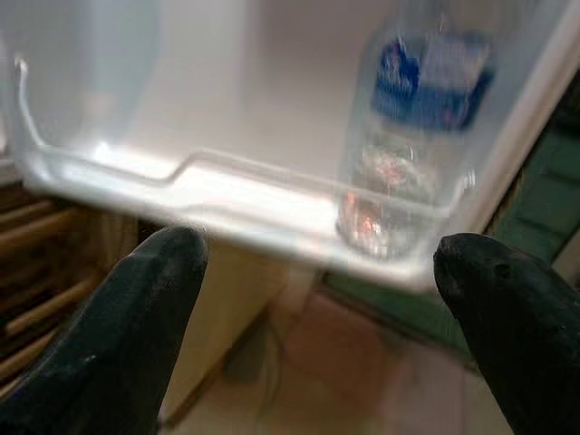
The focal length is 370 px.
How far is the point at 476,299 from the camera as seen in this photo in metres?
0.08

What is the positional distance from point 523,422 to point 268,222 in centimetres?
17.6

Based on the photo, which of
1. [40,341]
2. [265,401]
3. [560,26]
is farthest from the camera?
[265,401]

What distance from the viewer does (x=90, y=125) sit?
0.28 meters

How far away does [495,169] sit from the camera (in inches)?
7.30

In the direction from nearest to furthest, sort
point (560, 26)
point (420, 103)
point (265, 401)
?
point (560, 26)
point (420, 103)
point (265, 401)

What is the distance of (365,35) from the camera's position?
8.41 inches

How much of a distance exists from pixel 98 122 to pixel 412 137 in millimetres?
233

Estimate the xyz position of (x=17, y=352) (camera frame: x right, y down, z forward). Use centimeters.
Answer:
(-30.0, 15.4, 39.9)

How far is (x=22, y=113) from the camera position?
0.814ft

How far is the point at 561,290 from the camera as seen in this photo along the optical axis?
65 mm

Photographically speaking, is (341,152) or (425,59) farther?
(341,152)

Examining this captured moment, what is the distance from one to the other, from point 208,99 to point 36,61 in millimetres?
119

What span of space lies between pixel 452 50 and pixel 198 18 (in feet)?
0.52

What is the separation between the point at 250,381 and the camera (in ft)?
2.89

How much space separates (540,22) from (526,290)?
0.526ft

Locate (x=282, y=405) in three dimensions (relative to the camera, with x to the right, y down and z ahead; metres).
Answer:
(-0.022, 0.452, 0.856)

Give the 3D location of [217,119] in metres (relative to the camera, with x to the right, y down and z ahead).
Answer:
(-0.053, -0.067, 0.264)

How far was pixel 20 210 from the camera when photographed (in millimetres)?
312

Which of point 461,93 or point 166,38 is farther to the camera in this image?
point 166,38

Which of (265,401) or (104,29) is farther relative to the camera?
(265,401)

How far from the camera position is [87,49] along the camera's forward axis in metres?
0.27

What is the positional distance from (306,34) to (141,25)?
0.12 m
